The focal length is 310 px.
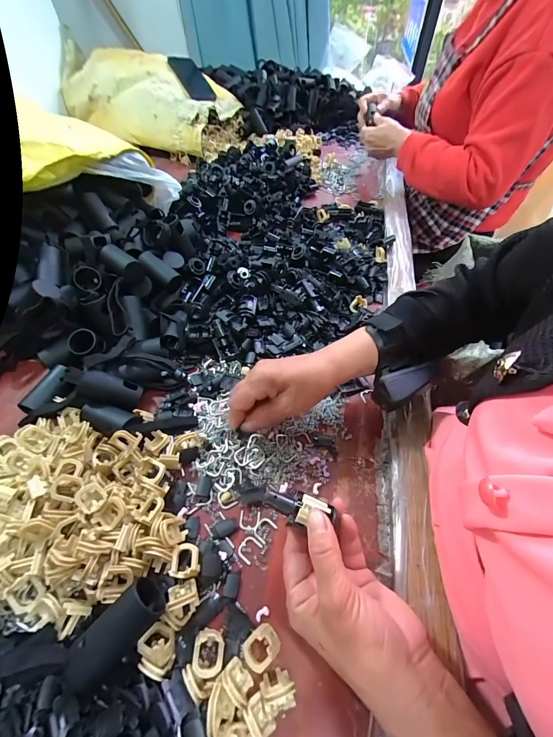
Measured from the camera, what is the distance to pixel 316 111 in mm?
942

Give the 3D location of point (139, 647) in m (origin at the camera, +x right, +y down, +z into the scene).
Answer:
(-0.098, 0.200, 0.219)

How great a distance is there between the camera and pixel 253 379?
0.281m

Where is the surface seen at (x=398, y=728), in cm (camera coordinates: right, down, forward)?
(6.2, 18.5, 15.7)

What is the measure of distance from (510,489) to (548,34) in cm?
67.6

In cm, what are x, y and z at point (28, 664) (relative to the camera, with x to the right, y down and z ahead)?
(-15.6, 18.6, 19.2)

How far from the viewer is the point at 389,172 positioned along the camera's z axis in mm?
762

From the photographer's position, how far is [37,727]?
0.620 ft

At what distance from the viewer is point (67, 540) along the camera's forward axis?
254 millimetres

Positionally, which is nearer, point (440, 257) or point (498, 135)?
point (498, 135)

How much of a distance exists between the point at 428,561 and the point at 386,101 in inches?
36.22

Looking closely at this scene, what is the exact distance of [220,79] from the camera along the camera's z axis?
37.52 inches

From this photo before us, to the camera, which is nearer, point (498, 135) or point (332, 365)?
point (332, 365)

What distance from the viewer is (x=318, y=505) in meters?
0.224

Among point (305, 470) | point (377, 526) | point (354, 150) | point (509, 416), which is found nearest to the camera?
point (509, 416)

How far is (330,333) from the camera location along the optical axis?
408mm

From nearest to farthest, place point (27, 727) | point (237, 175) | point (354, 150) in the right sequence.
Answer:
point (27, 727), point (237, 175), point (354, 150)

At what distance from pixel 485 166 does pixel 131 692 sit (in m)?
0.788

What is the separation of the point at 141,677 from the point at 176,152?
1035 millimetres

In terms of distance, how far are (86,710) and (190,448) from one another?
189 millimetres

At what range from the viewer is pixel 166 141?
83.2cm

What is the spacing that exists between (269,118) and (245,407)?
99.5 centimetres
